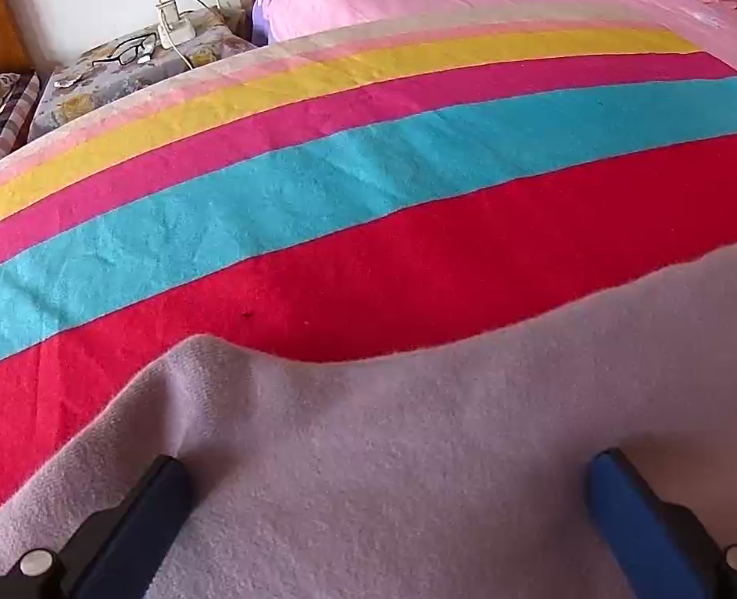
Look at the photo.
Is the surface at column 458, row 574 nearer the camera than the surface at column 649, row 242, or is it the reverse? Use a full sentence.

Measured from the camera, the closer of the surface at column 458, row 574 and the surface at column 649, row 242 is the surface at column 458, row 574.

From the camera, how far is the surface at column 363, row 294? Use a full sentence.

The surface at column 363, row 294 is at a depth of 153 millimeters.

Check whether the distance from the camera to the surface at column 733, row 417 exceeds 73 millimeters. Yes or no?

Yes.

